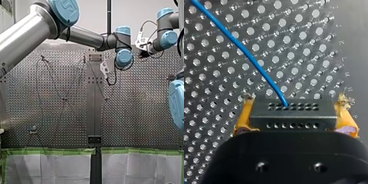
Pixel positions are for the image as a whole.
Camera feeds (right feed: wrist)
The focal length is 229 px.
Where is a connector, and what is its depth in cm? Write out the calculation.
Location: (290, 119)
Opposite edges: (251, 113), (335, 113)
Apparent size = 335 - 251 = 84 px
True size ~ 4.2 cm
Depth = focal length * true size / apparent size = 229 * 4.2 / 84 = 11.5 cm
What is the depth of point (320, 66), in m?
0.288
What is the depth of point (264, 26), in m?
0.276
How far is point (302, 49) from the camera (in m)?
0.282
